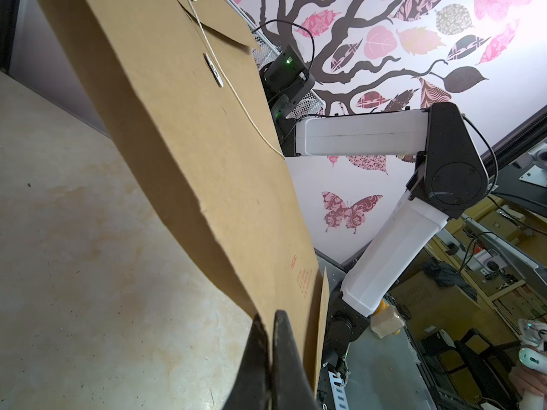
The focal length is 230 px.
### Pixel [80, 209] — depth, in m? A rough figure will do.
about 0.34 meters

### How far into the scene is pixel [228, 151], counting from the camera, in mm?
about 110 millimeters

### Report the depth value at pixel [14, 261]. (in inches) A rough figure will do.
about 10 inches

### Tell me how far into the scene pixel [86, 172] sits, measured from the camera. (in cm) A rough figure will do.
about 39 centimeters

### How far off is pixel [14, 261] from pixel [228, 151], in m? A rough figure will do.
about 0.32 meters

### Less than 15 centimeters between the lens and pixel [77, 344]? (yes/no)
no

